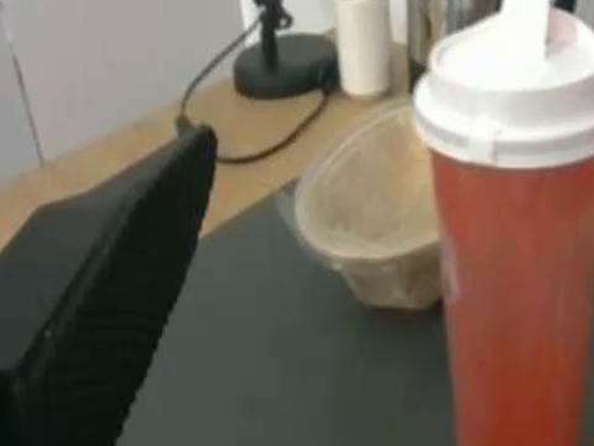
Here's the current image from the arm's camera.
how far away is the spot at pixel x=252, y=259 from the camera in this shot
Report lengths in millimeters. Answer in JSON.
Answer:
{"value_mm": 539}
Determine the distance from the spot at pixel x=294, y=391 to the cup seen at x=523, y=298. Report lengths in millimeters. Answer in JSON.
Answer:
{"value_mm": 209}
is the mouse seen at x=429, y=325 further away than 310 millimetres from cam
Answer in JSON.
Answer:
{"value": null}
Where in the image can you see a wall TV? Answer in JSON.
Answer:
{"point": null}
Kindly provide the distance between the spot at pixel x=503, y=192 and the spot at pixel x=477, y=50. Report lengths in millimeters. Answer in JSON.
Answer:
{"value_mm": 53}
